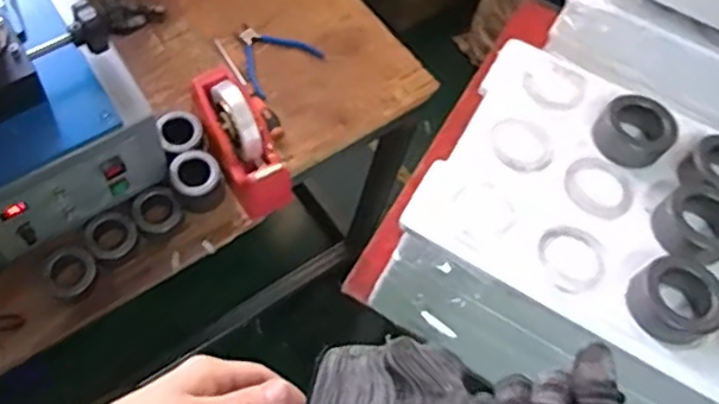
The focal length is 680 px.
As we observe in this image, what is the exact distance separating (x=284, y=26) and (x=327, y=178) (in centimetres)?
55.2

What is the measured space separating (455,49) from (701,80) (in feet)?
3.908

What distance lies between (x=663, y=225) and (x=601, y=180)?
66mm

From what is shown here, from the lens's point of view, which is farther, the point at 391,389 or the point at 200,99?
the point at 200,99

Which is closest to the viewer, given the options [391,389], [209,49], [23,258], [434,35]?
[391,389]

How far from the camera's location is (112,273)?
87.0 centimetres

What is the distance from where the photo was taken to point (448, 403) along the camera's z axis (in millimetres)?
384

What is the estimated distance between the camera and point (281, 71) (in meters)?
1.056

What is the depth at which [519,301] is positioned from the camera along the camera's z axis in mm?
668

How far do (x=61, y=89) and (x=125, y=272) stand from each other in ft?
0.855

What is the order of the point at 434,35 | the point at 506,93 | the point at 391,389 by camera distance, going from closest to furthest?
the point at 391,389 < the point at 506,93 < the point at 434,35

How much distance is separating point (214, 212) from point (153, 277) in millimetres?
122

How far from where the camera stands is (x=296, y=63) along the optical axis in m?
1.065

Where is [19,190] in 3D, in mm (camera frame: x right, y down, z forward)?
(-395, -11, 743)

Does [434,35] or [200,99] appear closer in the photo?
[200,99]

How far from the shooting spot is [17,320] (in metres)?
0.827

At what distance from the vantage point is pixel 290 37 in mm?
1090

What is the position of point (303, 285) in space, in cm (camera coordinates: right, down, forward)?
(-12.9, 18.6, 154.6)

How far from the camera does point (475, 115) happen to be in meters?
0.751

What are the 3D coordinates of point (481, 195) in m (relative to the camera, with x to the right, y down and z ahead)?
(0.115, -0.008, 0.696)

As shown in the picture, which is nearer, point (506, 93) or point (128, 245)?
point (506, 93)

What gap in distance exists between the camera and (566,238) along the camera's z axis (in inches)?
27.06

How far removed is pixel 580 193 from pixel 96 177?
547 millimetres
